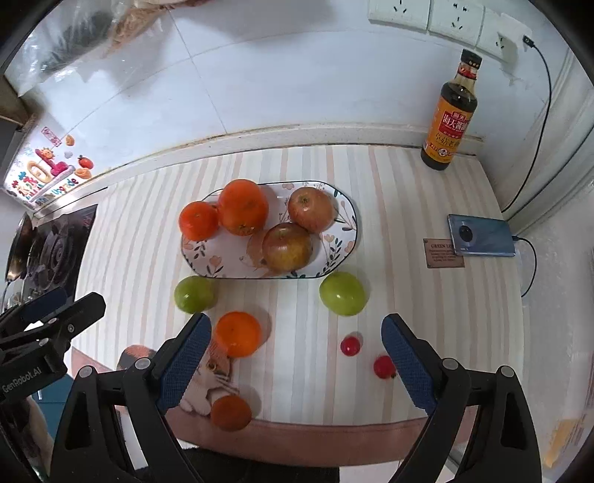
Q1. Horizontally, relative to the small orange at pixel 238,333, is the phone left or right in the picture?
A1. Right.

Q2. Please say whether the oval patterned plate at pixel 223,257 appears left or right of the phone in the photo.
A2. Left.

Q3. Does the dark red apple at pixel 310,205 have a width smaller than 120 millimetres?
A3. Yes.

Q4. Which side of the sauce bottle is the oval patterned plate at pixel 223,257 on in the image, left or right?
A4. Left.

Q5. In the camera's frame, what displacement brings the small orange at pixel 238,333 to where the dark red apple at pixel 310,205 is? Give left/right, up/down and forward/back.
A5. Right by 90 millimetres, up by 160 millimetres and forward by 26 millimetres.

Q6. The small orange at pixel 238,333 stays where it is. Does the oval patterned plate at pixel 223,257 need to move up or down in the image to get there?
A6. Down.

